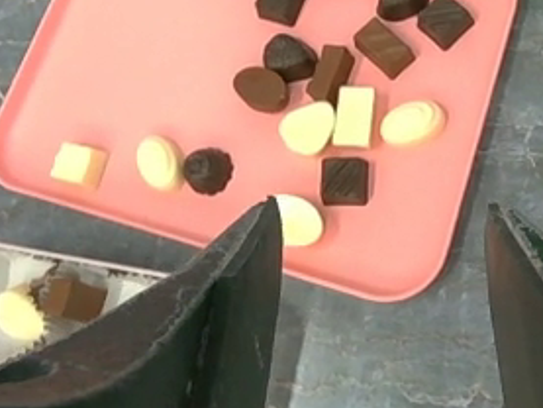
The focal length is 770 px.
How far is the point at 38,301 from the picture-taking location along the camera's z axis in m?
0.464

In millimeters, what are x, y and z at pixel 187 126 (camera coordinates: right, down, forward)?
(-51, -49, 491)

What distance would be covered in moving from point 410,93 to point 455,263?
4.12 inches

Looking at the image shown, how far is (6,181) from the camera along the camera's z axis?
51.1cm

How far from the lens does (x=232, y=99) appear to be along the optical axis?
0.486 m

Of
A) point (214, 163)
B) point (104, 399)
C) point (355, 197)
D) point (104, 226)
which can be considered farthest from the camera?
point (104, 226)

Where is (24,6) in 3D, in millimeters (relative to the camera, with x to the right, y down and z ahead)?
(-173, -140, 560)

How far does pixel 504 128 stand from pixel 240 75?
163mm

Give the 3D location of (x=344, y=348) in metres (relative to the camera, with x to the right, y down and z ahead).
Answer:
(0.041, 0.078, 0.430)

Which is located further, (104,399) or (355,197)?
(355,197)

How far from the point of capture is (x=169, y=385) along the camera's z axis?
7.7cm

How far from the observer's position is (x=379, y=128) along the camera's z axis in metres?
0.448

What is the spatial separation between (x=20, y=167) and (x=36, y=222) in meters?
0.039

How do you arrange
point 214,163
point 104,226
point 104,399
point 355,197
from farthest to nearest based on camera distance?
point 104,226 > point 214,163 > point 355,197 > point 104,399

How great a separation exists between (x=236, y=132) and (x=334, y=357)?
148 mm

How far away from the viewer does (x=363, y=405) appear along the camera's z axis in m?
0.420

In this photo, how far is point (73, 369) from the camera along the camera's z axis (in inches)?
3.11

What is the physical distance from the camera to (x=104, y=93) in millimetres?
516

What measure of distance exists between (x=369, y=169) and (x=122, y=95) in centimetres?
17.4

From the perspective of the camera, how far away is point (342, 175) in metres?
0.437

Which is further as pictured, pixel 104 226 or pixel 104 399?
pixel 104 226

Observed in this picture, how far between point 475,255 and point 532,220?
3.7 centimetres
